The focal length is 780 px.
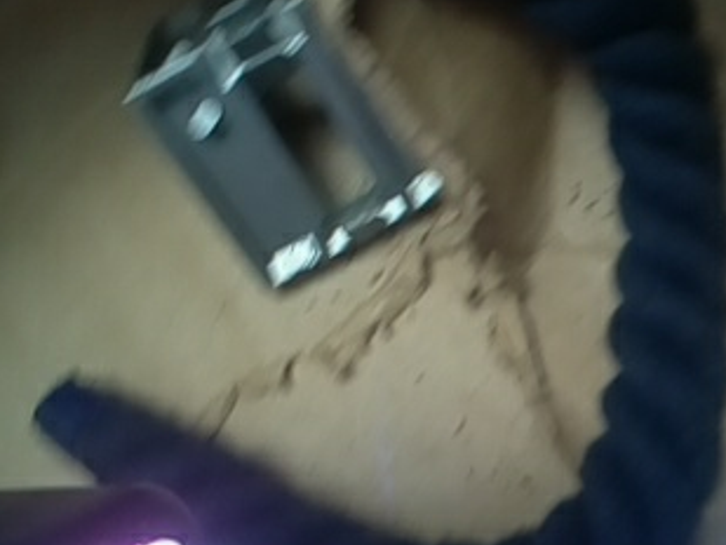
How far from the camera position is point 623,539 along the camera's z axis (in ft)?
0.354

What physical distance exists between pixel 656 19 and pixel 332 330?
0.075 m

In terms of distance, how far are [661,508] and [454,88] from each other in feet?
0.229

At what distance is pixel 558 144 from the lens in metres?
0.133

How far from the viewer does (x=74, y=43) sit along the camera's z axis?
153 mm

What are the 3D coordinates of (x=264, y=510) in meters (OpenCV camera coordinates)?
(-0.015, 0.037, 0.122)

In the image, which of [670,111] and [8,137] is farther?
[8,137]

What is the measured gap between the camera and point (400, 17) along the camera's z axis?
11.2 cm

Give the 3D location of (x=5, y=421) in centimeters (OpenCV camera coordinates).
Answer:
(-6.7, 2.8, 15.2)

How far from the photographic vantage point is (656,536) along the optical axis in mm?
108

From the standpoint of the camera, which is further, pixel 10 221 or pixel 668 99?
pixel 10 221

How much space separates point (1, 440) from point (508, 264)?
10.0 centimetres

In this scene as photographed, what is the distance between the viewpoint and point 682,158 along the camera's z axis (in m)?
0.111

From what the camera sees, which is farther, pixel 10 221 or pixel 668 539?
pixel 10 221

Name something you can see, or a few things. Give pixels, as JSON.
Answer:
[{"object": "dark twisted blue rope", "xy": [675, 196]}, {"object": "small metal bracket", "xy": [285, 123]}]

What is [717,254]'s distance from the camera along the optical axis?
112mm

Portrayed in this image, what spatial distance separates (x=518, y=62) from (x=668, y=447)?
6.6 centimetres

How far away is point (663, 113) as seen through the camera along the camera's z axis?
10.9 centimetres
